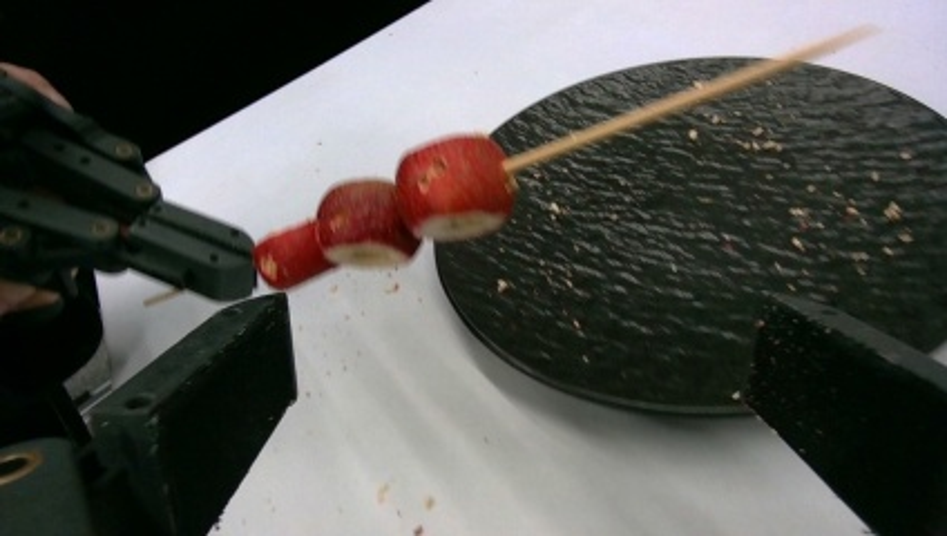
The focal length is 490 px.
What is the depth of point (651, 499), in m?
0.150
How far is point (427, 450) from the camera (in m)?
0.183
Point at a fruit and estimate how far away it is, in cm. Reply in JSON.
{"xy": [454, 184], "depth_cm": 11.8}
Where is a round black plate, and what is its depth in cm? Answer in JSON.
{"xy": [773, 193], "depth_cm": 20.2}
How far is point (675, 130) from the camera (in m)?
0.246
